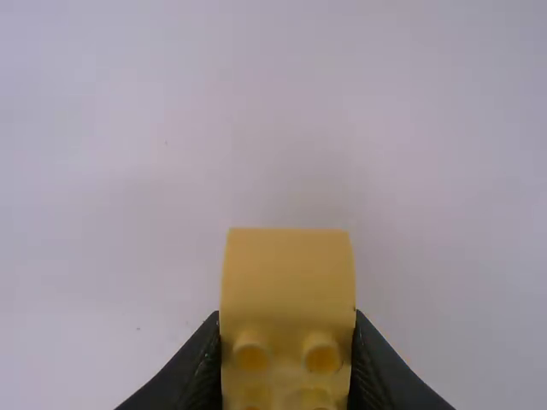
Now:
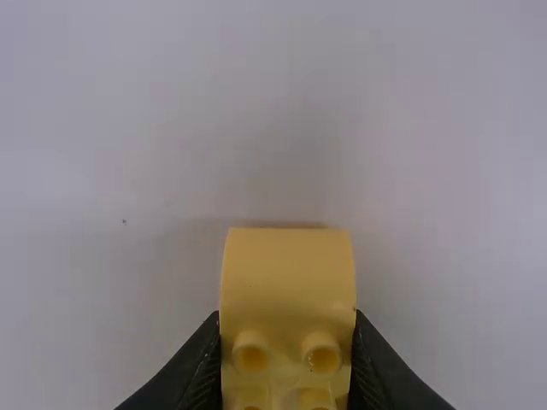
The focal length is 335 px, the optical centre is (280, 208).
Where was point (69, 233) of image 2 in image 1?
[142, 163]
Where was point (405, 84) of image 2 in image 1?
[319, 67]
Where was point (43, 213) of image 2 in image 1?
[128, 152]
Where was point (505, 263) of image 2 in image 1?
[386, 165]
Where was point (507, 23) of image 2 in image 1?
[370, 30]
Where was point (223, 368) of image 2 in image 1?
on the gripper
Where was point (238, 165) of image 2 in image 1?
[231, 118]
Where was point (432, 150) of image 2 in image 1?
[336, 102]
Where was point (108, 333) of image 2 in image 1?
[162, 220]
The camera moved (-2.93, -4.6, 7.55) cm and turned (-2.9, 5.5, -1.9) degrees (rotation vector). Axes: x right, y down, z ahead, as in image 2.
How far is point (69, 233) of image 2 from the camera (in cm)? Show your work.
In image 1: (142, 163)
Lens distortion: small
Corrected for the turn = (142, 163) rotated by (2.9, -5.5, 1.9) degrees = (103, 138)
Disparity in y = 138 - 233 = -95 px
Pixels from centre = 138 - 208 = -70 px
Depth = (focal length · move down - pixels from centre · move ahead) / disparity = (335 · (-4.6) - (-70) · 7.55) / (-95) = (-1541 - (-528.5)) / (-95) = -1012.5 / (-95) = 10.7 cm
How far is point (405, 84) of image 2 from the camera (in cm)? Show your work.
In image 1: (319, 67)
Lens distortion: small
Corrected for the turn = (319, 67) rotated by (2.9, -5.5, 1.9) degrees = (292, 49)
Disparity in x = 292 - 405 = -113 px
Pixels from centre = 292 - 280 = 12 px
Depth = (focal length · move right - pixels from centre · move ahead) / disparity = (335 · (-2.93) - 12 · 7.55) / (-113) = (-981.55 - 90.6) / (-113) = -1072.15 / (-113) = 9.5 cm
